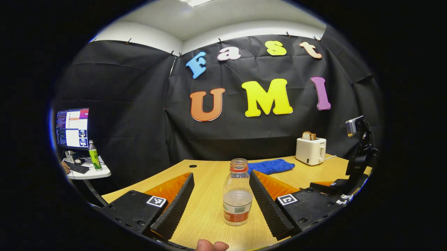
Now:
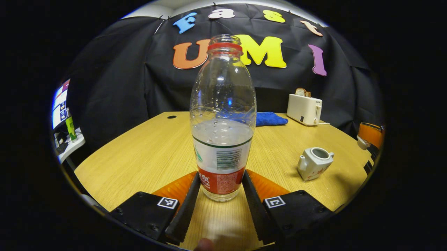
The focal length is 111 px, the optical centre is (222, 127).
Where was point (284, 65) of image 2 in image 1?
[290, 110]
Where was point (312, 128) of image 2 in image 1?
[317, 167]
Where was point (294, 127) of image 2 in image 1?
[300, 170]
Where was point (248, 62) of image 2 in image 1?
[258, 113]
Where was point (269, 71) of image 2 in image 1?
[277, 119]
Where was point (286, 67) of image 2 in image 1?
[292, 111]
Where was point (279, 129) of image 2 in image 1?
[286, 175]
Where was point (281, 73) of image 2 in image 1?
[289, 118]
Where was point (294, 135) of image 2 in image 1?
[299, 178]
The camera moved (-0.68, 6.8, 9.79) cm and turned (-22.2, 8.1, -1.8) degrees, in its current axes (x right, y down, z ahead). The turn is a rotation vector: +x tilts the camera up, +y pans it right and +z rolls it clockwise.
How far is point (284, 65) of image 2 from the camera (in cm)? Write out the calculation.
Same point in image 1: (290, 110)
Lens distortion: too large to triangulate
Estimated depth ≈ 49.7 cm
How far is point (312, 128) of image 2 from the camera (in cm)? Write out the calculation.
Same point in image 1: (317, 167)
Lens distortion: too large to triangulate
Estimated depth ≈ 39.7 cm
